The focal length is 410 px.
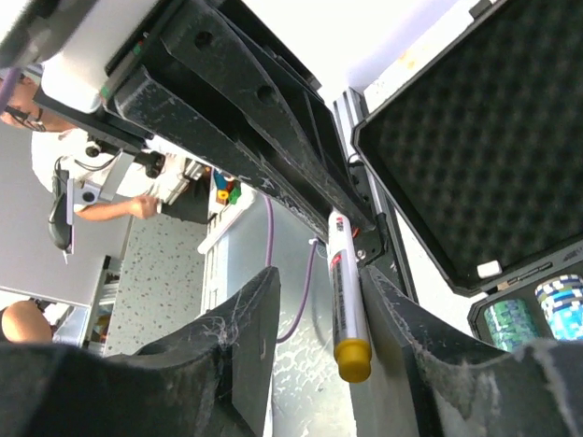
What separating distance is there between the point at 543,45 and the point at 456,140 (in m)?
0.103

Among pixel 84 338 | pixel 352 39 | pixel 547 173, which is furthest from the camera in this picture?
pixel 84 338

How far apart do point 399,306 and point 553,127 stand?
319mm

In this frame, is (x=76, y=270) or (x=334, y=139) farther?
(x=76, y=270)

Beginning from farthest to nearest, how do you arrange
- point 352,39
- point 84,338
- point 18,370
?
point 84,338, point 352,39, point 18,370

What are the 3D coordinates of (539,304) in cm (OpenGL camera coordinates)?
(21.7, -7.6, -33.4)

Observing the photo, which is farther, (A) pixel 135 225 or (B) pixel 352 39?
(A) pixel 135 225

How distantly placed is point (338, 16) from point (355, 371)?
0.734 m

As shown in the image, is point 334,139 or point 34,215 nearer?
point 334,139

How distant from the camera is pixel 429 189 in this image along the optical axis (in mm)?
403

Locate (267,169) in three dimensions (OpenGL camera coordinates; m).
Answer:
(-0.010, 0.022, -0.187)

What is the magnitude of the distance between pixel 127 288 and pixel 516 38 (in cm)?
229.9

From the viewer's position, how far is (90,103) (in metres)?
0.191

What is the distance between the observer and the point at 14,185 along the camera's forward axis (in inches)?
83.92

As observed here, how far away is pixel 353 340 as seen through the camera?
10.9cm

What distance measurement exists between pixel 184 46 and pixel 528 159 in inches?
12.45

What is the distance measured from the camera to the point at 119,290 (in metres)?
2.251

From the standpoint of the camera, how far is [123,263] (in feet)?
7.722

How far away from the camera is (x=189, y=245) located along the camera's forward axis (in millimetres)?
2641

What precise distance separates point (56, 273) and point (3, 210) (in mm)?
387

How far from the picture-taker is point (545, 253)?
346mm

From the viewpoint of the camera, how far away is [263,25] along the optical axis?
199mm

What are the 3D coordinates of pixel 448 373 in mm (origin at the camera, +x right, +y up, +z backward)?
(19, -19, -47)
